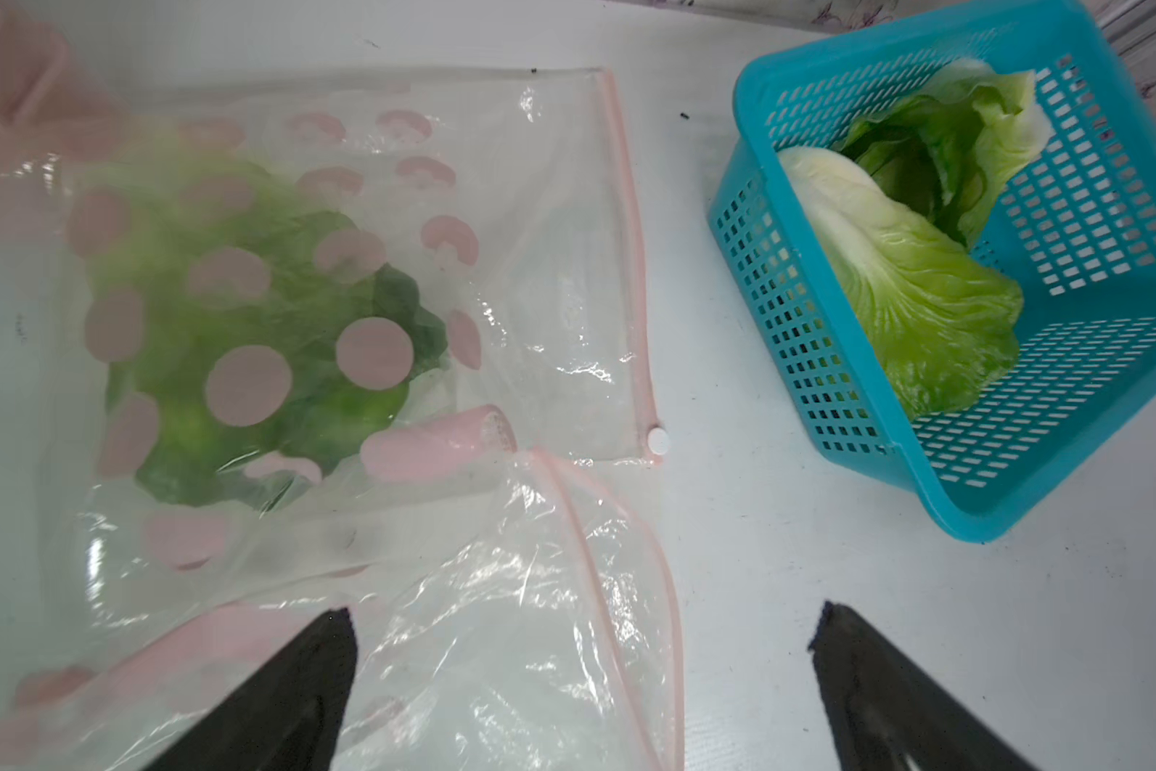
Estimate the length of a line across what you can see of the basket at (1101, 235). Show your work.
Actual span ≈ 26.7 cm
Edges: (857, 32), (1078, 464)
Span in pixels = √((1078 − 857)² + (464 − 32)²) = 485 px
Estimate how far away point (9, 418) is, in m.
0.23
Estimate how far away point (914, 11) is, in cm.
48.3
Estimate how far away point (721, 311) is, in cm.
35.4
